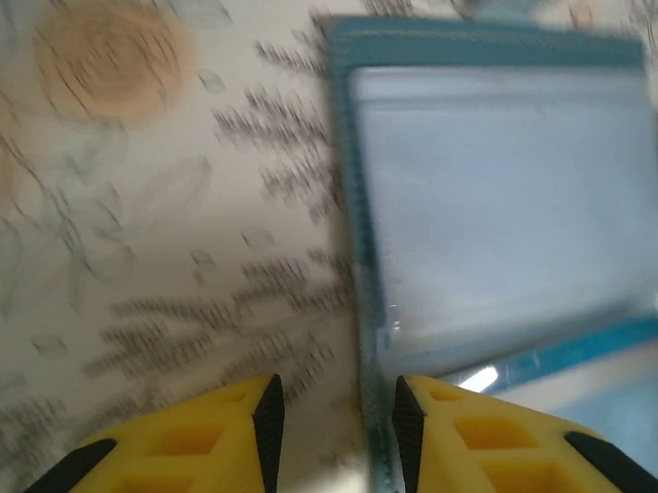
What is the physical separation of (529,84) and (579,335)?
76 mm

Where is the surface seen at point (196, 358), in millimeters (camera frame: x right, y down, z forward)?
(-31, 25, 90)

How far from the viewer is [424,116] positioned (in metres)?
0.106

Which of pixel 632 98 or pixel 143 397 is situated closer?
pixel 143 397

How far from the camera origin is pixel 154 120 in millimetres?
86

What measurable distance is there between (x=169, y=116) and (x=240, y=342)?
5.3 cm

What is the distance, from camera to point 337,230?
10.0 centimetres

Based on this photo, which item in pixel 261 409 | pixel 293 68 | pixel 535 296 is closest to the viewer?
pixel 261 409

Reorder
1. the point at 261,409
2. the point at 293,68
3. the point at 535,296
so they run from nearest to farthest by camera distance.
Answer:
the point at 261,409 → the point at 293,68 → the point at 535,296

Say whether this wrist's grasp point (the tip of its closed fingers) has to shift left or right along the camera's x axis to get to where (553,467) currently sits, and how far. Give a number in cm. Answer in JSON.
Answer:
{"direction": "right", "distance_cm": 2.9}

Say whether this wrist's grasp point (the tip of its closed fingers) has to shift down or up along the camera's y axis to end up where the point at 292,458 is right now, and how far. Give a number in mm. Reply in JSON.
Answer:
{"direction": "down", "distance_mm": 17}

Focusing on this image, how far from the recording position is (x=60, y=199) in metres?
0.081

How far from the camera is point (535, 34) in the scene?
11.7 cm

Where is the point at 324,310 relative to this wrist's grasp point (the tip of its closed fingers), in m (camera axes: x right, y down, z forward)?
(-0.004, -0.019, 0.005)

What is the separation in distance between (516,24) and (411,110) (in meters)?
0.045

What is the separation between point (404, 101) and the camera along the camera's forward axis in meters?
0.105

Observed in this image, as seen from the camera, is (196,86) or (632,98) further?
(632,98)

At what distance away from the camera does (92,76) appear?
0.083m

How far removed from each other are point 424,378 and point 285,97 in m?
0.072

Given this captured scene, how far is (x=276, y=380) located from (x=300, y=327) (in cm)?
1.5

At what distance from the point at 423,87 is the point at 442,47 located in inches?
0.52

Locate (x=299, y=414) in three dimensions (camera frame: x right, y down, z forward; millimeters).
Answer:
(-8, 41, 97)

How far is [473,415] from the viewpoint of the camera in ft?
0.226

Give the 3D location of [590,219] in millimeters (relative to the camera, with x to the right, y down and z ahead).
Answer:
(80, -9, 123)

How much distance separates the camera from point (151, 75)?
0.086 metres

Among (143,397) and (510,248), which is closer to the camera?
(143,397)

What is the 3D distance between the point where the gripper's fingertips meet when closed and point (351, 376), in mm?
8
